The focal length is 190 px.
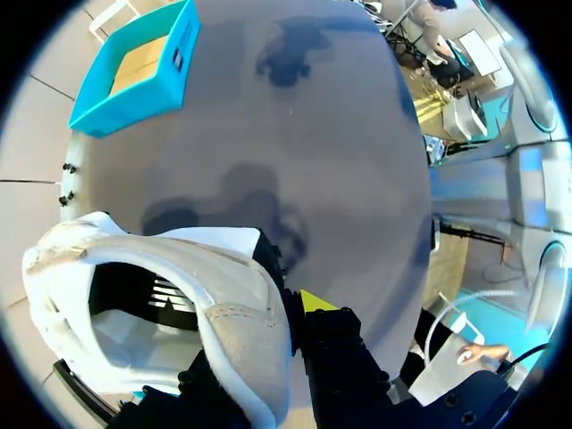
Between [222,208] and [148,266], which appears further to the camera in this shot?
[222,208]

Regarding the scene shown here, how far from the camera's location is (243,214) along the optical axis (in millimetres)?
369

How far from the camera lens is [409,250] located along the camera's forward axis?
1.397ft

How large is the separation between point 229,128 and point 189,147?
3.66 inches

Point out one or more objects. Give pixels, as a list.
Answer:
- white shoe (160, 296)

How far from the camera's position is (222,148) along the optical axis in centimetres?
35.5

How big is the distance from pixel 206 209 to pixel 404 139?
51.9 cm

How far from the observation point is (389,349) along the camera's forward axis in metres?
0.454

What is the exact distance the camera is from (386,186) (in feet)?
1.323

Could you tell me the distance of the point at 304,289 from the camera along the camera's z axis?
395 millimetres

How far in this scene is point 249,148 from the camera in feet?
1.186

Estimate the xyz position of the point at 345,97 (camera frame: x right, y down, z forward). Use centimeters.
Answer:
(14.9, -29.7, 37.7)

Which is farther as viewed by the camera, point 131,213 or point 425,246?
point 425,246

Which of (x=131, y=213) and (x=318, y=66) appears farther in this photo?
(x=318, y=66)

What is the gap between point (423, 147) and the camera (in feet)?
1.350

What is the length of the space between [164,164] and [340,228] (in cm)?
41.0

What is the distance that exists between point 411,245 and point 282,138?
1.391 feet

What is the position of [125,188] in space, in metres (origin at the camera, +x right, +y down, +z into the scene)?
(-0.380, -0.074, 0.329)
